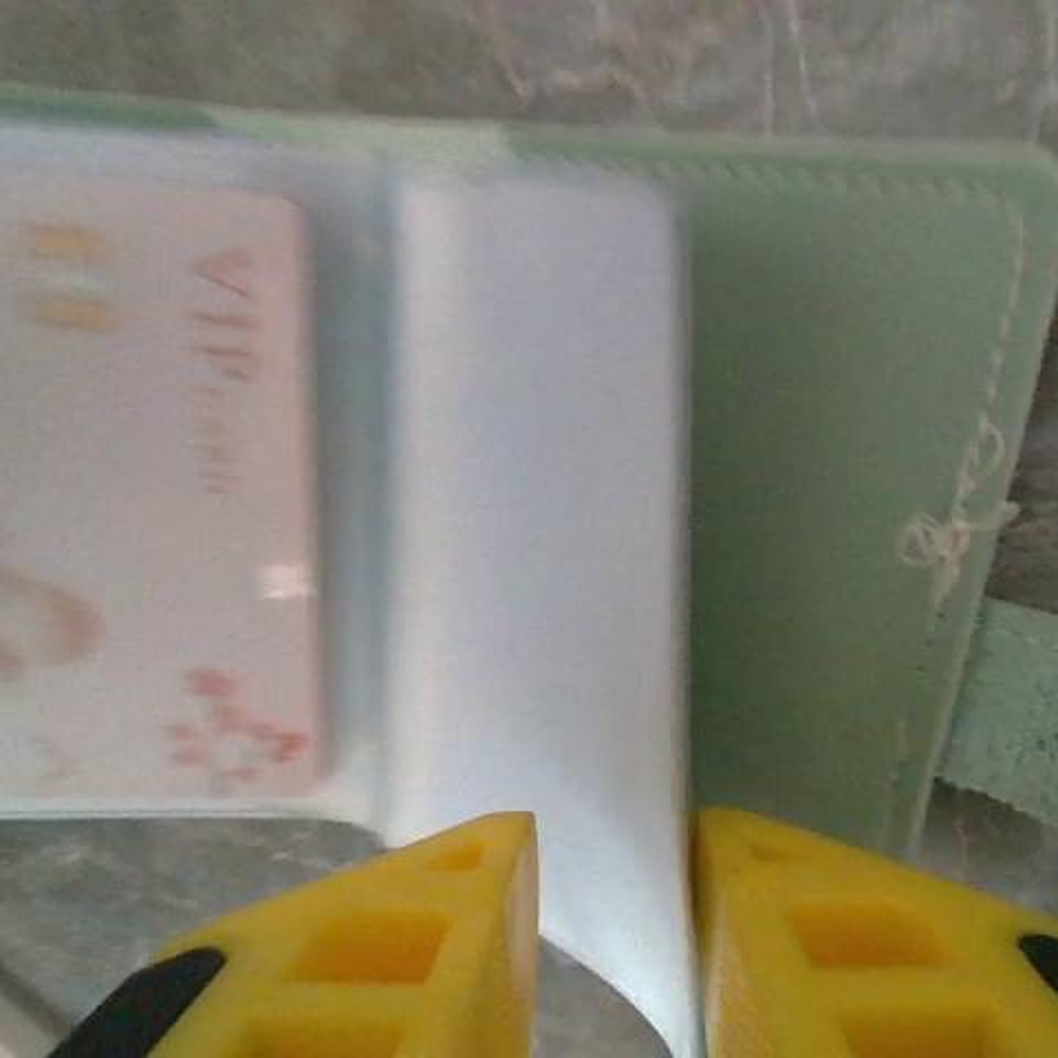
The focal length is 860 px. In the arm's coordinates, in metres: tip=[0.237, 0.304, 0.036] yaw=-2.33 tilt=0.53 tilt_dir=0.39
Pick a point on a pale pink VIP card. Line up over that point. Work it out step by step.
Pale pink VIP card: pixel (106, 490)
Where the gripper would land: (613, 844)
Gap right in the image ≈ -0.067 m
Gap up in the image ≈ 0.034 m
Image right, in the arm's axes = (cos(yaw), sin(yaw)) = (cos(-2.33), sin(-2.33)) = (-0.688, -0.725)
Image up, in the arm's axes = (-sin(yaw), cos(yaw)) = (0.725, -0.688)
Move = gap right × image right + gap up × image up = -0.067 × (-0.688, -0.725) + 0.034 × (0.725, -0.688) = (0.071, 0.025) m
New position = tip + move = (0.237, 0.304) + (0.071, 0.025) = (0.308, 0.329) m
Length of the move = √(0.071² + 0.025²) = 0.075 m
Lined up before moving (within 0.02 m)? 0.075 ≥ 0.02, so no
